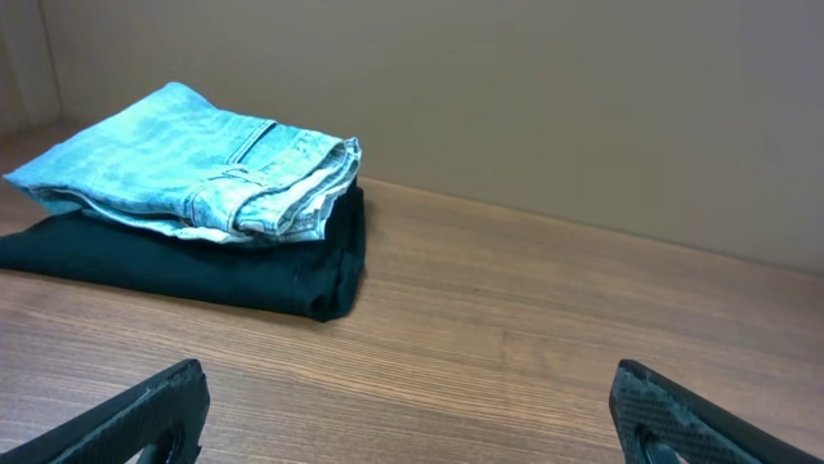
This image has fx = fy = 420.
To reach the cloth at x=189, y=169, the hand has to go left.
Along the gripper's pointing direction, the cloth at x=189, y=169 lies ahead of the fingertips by 282 mm.
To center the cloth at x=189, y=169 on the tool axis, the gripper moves 196 mm to the left and 39 mm down.
